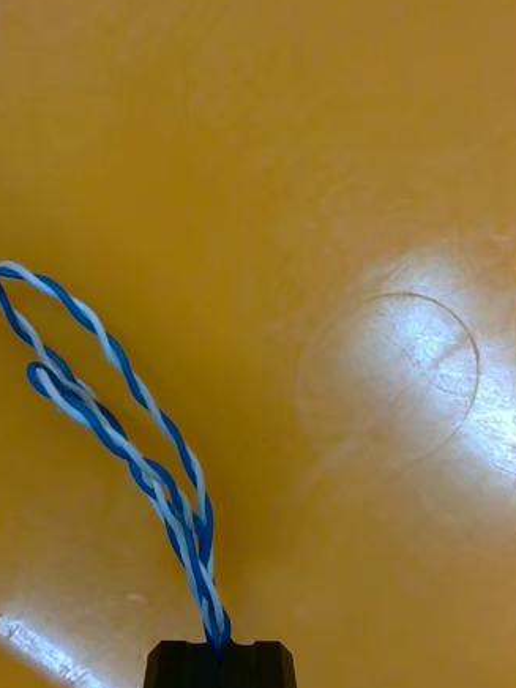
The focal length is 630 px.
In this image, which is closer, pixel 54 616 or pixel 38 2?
pixel 38 2

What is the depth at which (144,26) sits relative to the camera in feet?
0.292

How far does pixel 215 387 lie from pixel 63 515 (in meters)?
0.035

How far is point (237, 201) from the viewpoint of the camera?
98mm

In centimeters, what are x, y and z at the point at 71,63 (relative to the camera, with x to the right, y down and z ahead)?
(-2.7, -4.0, 8.9)

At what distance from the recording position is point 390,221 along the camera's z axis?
0.336 ft

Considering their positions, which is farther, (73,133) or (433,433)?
(433,433)

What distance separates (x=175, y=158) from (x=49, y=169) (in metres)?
0.019

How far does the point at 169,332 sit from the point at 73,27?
0.154ft

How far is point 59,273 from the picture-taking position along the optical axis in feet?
0.316

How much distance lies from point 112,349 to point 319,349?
34 millimetres

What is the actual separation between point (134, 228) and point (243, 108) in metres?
0.024

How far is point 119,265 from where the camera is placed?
3.84 inches

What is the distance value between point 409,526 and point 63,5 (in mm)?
105

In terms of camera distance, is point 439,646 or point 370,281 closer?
point 370,281

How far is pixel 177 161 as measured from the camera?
9.5cm

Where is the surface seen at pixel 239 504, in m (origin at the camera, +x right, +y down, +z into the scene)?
(-0.003, 0.029, 0.112)

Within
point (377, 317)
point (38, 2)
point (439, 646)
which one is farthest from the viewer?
point (439, 646)

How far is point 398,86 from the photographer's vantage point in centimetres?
9.7

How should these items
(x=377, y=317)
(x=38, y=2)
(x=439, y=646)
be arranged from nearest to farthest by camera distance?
(x=38, y=2)
(x=377, y=317)
(x=439, y=646)

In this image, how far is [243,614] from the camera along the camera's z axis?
119 mm

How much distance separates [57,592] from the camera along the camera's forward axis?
0.365 ft

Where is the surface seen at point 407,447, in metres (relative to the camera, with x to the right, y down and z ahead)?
(0.027, 0.019, 0.114)
